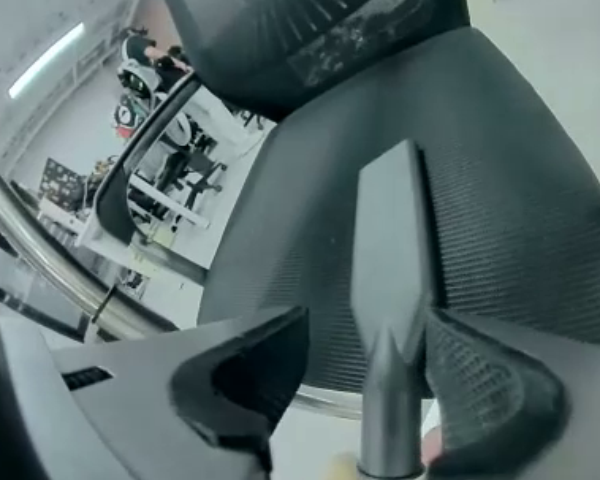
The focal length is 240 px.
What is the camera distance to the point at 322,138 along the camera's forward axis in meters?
0.338

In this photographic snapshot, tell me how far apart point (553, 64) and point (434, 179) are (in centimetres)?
117.8

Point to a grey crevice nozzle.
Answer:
[393,260]

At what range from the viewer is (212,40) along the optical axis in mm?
362

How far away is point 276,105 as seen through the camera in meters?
0.467

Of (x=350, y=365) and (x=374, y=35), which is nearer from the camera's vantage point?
(x=350, y=365)

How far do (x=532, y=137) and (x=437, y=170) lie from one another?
8.6cm

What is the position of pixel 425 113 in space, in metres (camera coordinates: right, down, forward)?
(0.132, -0.136, 0.211)

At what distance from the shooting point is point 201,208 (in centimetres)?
245.6

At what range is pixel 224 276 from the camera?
36.6 cm

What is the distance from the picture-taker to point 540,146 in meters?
0.112

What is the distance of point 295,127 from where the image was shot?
1.418 feet

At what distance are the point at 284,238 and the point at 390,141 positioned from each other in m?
0.168

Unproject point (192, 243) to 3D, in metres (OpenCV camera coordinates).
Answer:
(-0.977, 0.047, 2.206)

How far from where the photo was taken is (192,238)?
227.0 cm

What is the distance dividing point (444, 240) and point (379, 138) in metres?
0.153

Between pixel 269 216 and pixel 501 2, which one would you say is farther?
pixel 501 2

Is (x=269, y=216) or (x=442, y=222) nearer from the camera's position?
(x=442, y=222)
